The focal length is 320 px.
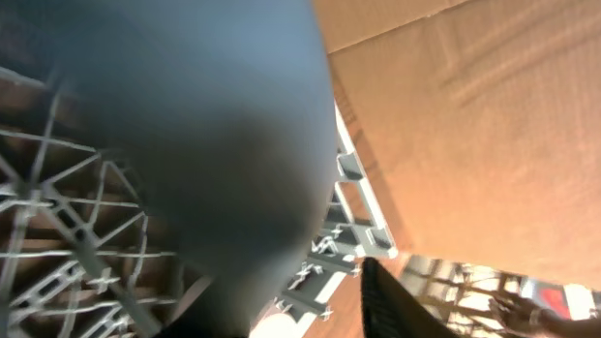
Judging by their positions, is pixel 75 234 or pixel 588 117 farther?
pixel 588 117

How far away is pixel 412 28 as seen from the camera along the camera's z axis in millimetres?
347

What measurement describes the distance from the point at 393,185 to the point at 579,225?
9.29 inches

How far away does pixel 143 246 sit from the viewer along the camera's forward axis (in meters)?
0.255

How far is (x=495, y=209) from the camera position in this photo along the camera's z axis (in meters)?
0.431

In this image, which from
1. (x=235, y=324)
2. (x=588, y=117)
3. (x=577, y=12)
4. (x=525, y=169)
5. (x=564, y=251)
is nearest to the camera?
(x=235, y=324)

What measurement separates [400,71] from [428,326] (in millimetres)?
376

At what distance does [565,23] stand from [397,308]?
32.8 cm

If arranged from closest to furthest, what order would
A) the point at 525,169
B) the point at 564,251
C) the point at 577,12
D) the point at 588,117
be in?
the point at 577,12 → the point at 588,117 → the point at 525,169 → the point at 564,251

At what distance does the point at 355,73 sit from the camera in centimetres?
42.8

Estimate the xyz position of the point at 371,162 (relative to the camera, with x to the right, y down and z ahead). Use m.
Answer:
(0.112, -0.011, 0.499)

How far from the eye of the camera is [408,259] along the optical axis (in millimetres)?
574

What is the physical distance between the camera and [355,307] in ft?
1.503

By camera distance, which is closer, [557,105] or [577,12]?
[577,12]

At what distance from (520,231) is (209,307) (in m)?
0.489

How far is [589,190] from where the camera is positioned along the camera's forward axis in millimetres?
339

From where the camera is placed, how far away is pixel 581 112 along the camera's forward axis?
0.982ft

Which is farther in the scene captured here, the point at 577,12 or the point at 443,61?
the point at 443,61

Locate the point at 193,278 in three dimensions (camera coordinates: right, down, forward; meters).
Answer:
(-0.095, 0.097, 0.277)

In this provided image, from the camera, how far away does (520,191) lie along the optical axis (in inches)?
15.33

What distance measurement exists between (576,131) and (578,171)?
51mm

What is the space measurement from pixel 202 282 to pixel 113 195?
0.329ft

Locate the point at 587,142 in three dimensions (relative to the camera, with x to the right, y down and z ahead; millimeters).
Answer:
(288, -26, 312)
